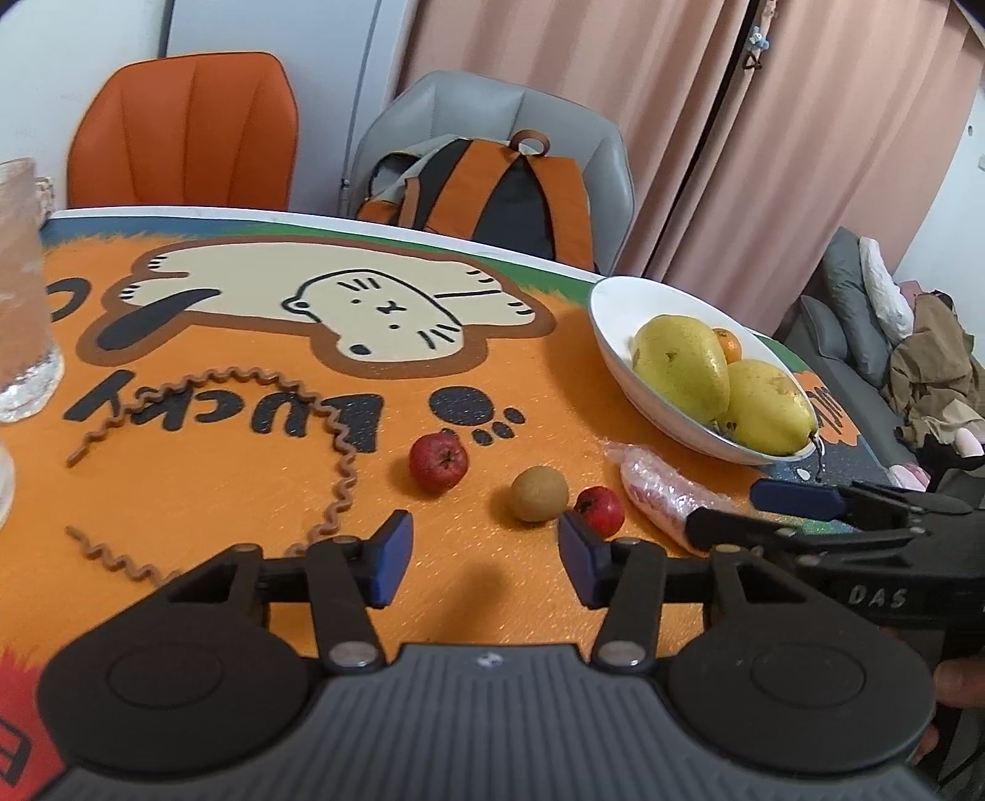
From the viewpoint of the camera, is the wavy brown hairband to the right or left of the small round brown fruit located at (538, 493)?
Options: right | left
left
which direction does the white plate located at (620, 301) need to be dragged to reach the wavy brown hairband, right or left?
Options: left | right
left
What should the robot do to move the white plate located at (620, 301) to where the orange-and-black backpack located at (518, 198) is? Give the distances along the camera's left/right, up/down and forward/back.
Options: left 2 inches, up 9 inches, forward 11 inches | right 2 inches, up 9 inches, forward 11 inches | right 2 inches, down 9 inches, forward 11 inches | left 2 inches, down 9 inches, forward 11 inches
left 2 inches, up 9 inches, forward 11 inches
Is the small round brown fruit located at (538, 493) too wide to fit between gripper fingers that open to 2 inches?
Options: No | Yes
No
